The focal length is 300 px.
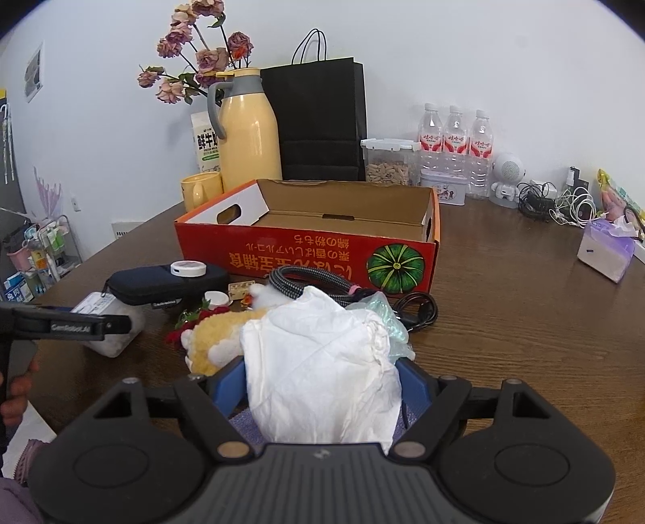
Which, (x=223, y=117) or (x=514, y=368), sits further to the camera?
(x=223, y=117)

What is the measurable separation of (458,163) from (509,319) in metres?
0.489

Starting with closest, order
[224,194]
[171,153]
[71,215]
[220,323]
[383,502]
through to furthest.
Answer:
[383,502], [220,323], [224,194], [171,153], [71,215]

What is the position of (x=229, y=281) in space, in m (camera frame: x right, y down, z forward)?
(-0.117, -0.012, 0.363)

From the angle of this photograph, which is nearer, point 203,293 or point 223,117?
point 203,293

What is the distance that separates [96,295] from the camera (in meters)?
0.261

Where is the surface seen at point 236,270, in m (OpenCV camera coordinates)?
(-0.110, -0.026, 0.369)

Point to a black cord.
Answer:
(419, 308)

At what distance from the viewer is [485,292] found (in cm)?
32.4

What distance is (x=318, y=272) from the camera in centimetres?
30.9

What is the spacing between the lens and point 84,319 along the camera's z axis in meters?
0.190

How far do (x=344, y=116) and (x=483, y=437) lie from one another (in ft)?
2.236

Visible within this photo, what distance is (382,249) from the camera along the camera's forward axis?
11.38 inches

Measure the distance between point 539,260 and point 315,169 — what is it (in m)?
0.530

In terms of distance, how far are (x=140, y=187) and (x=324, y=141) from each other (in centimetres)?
85.7

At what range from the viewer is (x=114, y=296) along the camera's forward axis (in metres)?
0.255

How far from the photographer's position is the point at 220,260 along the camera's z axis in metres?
0.369

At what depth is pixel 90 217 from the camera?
124.4cm
